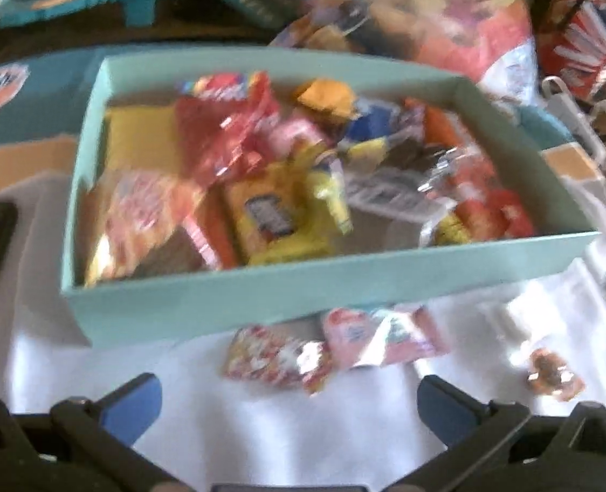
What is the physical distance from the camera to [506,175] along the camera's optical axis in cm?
37.2

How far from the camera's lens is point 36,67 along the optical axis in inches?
14.52

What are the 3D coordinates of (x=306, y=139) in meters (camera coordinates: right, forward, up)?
(0.003, 0.297, 0.080)

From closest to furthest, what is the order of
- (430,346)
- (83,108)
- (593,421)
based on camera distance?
(593,421) < (430,346) < (83,108)

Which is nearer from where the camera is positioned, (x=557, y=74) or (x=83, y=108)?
(x=83, y=108)

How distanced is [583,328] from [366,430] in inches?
8.91

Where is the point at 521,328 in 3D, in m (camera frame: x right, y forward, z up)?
(0.154, 0.248, -0.055)

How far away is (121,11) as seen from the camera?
0.429 metres

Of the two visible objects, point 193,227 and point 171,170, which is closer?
point 193,227

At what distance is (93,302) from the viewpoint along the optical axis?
16.3 centimetres

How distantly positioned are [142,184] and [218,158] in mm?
65

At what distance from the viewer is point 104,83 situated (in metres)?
0.292

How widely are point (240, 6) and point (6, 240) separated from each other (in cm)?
39.6

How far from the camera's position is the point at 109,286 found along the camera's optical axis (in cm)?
16.1

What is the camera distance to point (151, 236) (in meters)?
0.187

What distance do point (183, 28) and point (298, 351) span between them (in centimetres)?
44.5

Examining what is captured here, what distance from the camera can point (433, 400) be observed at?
120mm

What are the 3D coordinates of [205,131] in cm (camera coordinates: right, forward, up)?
(-6.5, 25.9, 7.8)

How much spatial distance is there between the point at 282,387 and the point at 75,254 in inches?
5.08

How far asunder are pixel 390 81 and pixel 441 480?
1.316ft

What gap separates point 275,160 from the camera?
11.48 inches

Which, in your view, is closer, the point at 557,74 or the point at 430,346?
the point at 430,346

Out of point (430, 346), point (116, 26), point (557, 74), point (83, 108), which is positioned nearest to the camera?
point (430, 346)
